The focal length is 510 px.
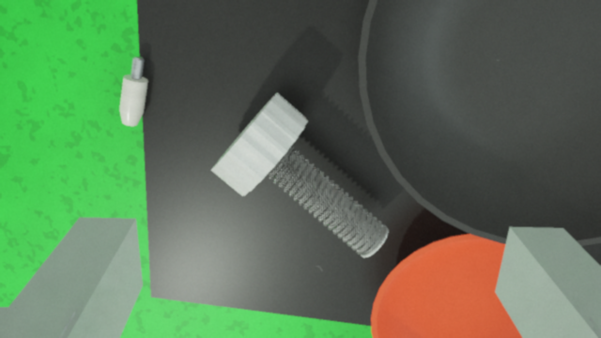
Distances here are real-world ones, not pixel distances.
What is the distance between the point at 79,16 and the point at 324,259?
0.594ft

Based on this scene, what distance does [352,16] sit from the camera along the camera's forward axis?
23.9 cm

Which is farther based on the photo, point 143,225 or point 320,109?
point 143,225

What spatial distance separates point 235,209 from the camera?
28.4cm

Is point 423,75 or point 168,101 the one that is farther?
point 168,101

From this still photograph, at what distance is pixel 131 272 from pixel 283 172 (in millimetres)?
127

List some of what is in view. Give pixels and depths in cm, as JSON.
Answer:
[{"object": "bowl", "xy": [489, 110], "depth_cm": 24.4}, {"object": "plug", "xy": [133, 94], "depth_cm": 25.4}, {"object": "bolt", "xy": [296, 176], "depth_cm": 24.0}]

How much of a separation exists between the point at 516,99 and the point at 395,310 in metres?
0.128

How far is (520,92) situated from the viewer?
239mm

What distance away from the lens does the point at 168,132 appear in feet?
0.891

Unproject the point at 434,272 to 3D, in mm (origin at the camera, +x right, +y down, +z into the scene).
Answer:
(73, 57, 279)

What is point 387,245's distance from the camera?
0.280 m

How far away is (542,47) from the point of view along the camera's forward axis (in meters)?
0.231

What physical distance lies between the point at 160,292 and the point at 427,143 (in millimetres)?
183

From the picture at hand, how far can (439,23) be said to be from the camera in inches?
9.06

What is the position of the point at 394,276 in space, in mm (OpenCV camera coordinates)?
(48, 54, 257)

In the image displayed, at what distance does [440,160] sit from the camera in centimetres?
24.0

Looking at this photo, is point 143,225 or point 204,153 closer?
point 204,153
